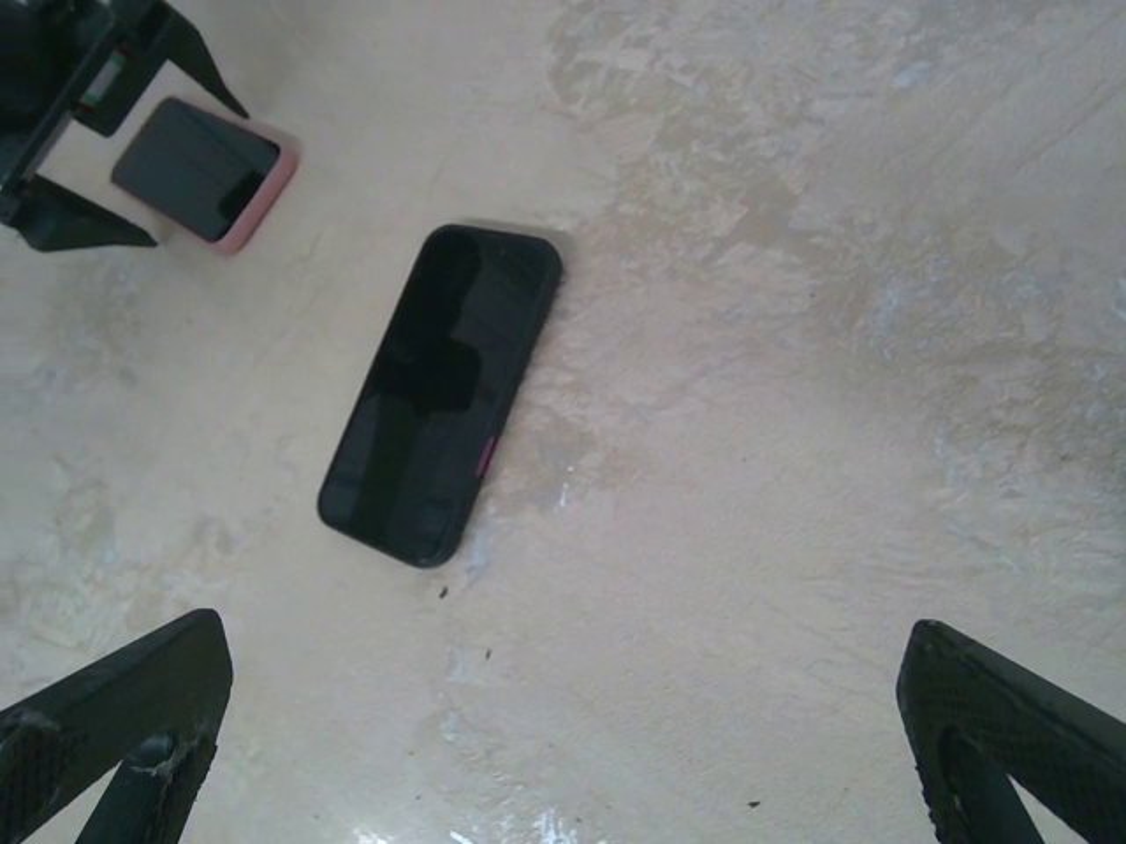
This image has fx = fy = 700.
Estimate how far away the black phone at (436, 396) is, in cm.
30.9
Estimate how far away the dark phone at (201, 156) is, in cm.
43.8
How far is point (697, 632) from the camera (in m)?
0.24
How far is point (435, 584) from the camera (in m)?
0.28
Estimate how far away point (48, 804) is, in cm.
6.3
